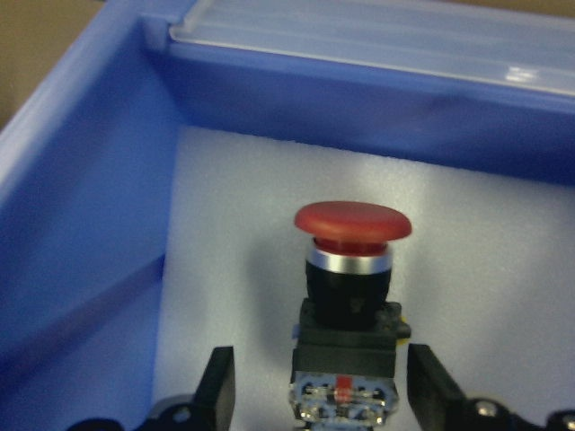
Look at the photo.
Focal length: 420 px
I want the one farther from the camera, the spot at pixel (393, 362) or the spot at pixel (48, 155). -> The spot at pixel (393, 362)
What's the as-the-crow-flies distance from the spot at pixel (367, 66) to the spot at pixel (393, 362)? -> 8.9 cm
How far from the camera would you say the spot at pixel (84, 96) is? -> 10.1 cm
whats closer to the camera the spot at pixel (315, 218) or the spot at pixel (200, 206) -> The spot at pixel (315, 218)
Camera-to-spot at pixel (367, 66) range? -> 11.6 cm
